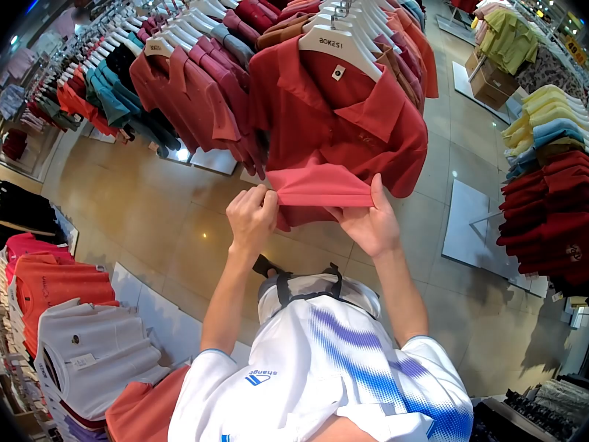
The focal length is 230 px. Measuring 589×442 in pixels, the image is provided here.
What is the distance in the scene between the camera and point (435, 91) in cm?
47.6

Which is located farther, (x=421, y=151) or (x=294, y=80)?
(x=294, y=80)

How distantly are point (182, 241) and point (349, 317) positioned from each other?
157.4cm

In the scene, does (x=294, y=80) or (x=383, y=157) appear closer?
(x=294, y=80)

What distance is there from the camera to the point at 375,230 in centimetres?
32.4

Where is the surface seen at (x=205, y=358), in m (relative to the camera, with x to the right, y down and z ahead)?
(-0.146, 0.220, 0.295)

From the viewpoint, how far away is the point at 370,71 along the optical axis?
27.6 cm

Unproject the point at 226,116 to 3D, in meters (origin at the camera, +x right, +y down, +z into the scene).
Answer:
(-0.150, -0.228, 0.443)

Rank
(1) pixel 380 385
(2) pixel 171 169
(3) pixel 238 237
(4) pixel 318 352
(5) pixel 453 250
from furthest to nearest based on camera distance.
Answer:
(2) pixel 171 169
(5) pixel 453 250
(3) pixel 238 237
(4) pixel 318 352
(1) pixel 380 385

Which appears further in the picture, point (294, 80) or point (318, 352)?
point (294, 80)

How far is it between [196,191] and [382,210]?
1713 millimetres

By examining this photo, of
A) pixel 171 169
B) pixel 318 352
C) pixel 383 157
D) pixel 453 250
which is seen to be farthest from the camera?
pixel 171 169

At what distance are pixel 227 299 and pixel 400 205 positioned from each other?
1.497 metres

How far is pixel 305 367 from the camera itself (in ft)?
0.859

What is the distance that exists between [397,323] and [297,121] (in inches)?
19.36

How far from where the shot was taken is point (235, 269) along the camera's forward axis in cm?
36.8

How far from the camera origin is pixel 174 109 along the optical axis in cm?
60.8

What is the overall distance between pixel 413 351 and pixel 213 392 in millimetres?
311

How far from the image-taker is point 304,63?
342 mm

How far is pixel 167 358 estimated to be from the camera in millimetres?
1250

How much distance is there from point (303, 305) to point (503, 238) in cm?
114.9

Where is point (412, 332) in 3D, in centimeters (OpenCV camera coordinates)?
(22.5, 21.3, 35.3)

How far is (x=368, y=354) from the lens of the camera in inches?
10.65
